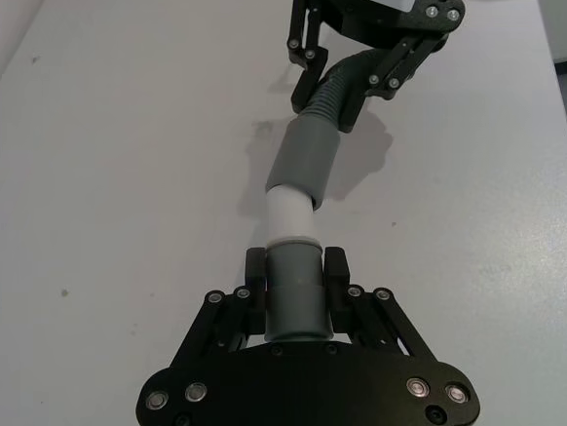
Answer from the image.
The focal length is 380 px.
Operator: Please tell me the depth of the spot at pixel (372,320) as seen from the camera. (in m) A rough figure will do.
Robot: 0.14 m
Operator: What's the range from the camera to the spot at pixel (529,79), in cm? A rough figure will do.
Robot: 28 cm
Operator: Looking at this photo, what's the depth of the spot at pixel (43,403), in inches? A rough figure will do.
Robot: 9 in
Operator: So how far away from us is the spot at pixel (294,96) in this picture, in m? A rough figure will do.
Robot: 0.20 m
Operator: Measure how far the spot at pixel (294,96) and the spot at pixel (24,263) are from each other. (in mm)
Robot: 247 mm
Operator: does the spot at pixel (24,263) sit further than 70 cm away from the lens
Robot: no
